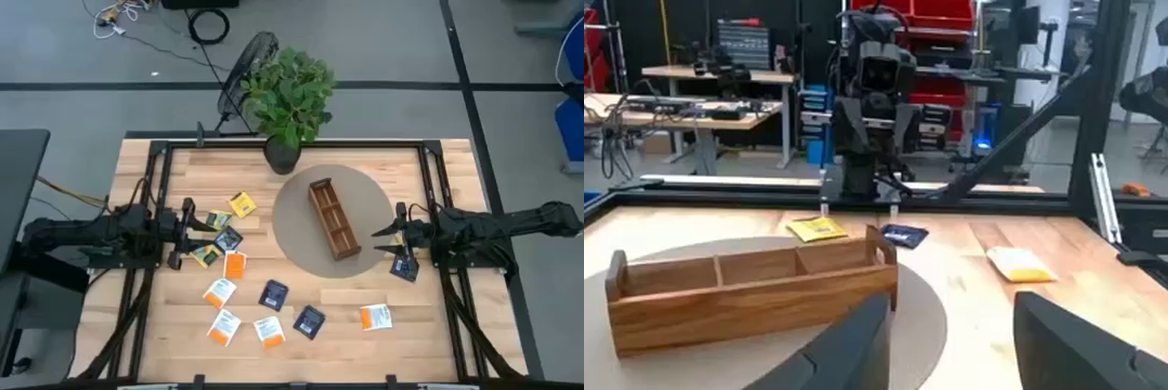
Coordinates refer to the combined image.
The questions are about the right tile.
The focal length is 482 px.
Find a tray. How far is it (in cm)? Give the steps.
Position in the image: (744, 295)
Edges: (609, 306), (895, 270)
Apparent size = sqrt((895 - 609)**2 + (306 - 270)**2) = 288 px
Physical size ~ 23.6 cm
Depth = focal length * physical size / apparent size = 482 * 23.6 / 288 = 39.5 cm
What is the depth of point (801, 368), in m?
0.07
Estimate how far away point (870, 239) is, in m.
0.49
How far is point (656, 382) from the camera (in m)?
0.36
